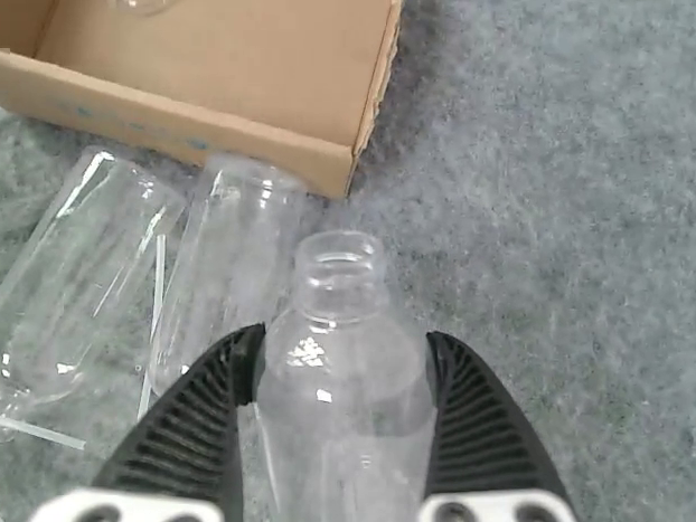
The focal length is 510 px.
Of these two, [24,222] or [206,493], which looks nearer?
[206,493]

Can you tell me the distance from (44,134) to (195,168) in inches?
2.76

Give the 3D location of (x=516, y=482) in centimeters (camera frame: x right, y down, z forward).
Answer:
(2.7, 3.6, 8.2)

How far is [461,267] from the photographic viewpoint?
225mm

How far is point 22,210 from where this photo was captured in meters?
0.223

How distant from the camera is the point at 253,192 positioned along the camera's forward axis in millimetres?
220

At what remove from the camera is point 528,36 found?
24.6 cm

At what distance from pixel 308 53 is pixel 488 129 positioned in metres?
0.091

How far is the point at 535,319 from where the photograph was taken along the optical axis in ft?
0.732

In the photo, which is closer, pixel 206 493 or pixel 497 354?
pixel 206 493

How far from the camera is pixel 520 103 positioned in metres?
0.239

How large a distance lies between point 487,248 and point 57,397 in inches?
7.55

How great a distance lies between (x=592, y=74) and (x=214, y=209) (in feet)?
0.622

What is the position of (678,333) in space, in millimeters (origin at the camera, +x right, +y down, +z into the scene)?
(146, 32, 226)

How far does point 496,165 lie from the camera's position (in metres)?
0.233

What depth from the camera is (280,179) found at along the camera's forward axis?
21.1 centimetres
